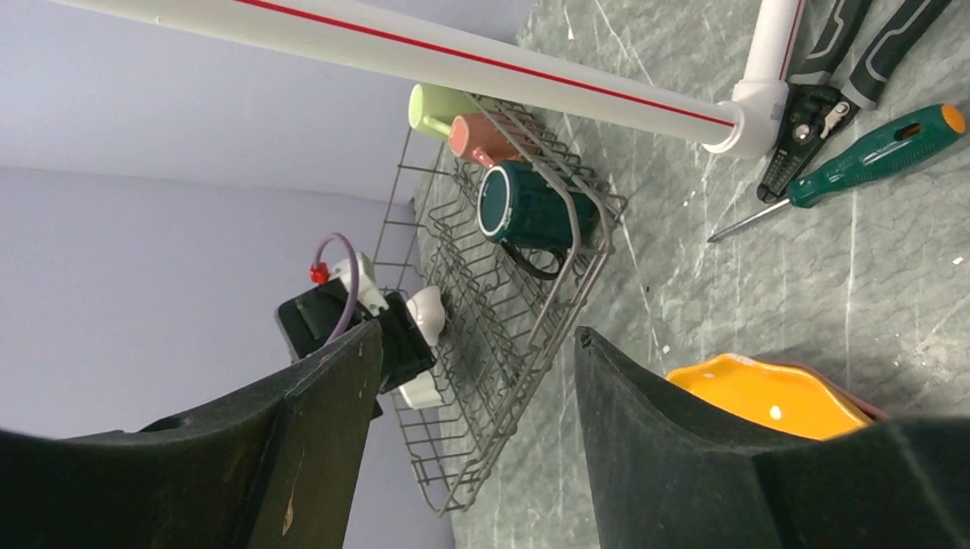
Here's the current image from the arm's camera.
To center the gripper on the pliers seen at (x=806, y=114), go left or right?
right
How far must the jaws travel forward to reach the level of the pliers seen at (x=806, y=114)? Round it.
20 cm
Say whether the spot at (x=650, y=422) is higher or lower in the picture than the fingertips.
lower
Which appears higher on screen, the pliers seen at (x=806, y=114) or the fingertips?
the pliers seen at (x=806, y=114)
